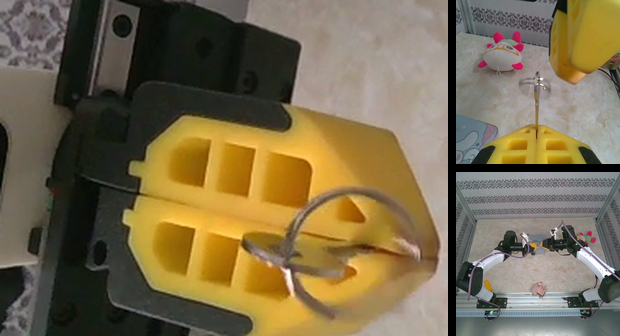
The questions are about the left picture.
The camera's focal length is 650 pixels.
**The surface at (379, 289) is it farther from camera than the surface at (128, 117)? Write 1 for yes and 0 for no.**
0

**What is the depth value of the surface at (28, 85)? No need to be exact. Write numbers in words.**
Seven inches.

**Work out which of the surface at (23, 105) and the surface at (360, 151) is closer to the camera.**
The surface at (360, 151).

